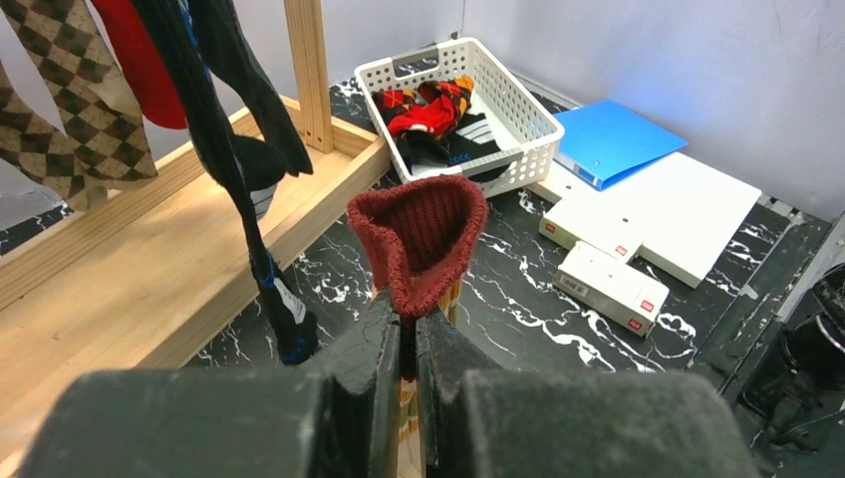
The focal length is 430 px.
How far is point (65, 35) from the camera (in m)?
0.373
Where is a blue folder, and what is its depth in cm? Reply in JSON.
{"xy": [614, 141], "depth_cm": 66.2}
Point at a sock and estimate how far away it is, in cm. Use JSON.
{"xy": [136, 54], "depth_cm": 40.8}
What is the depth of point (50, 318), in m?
0.475
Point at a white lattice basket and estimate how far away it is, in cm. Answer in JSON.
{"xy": [526, 128], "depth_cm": 62.1}
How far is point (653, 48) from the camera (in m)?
0.674
